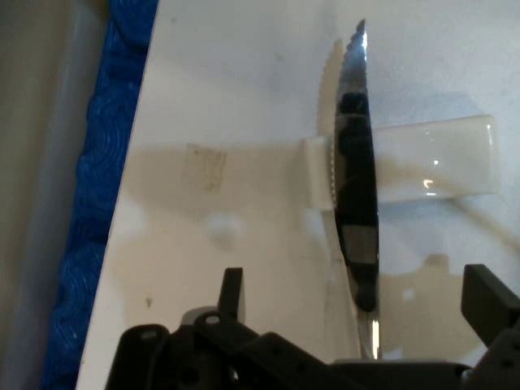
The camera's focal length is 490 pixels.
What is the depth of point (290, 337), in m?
0.227
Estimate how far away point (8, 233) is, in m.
0.408
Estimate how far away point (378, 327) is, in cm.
21.5
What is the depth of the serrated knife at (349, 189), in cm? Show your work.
Real size ≈ 1.7 cm
Edges: (332, 191), (376, 188)
Size in the image = sqrt((376 - 332)^2 + (191 - 188)^2) = 44 px
Distance = focal length * real size / size in the image = 490 * 1.7 / 44 = 18.9 cm
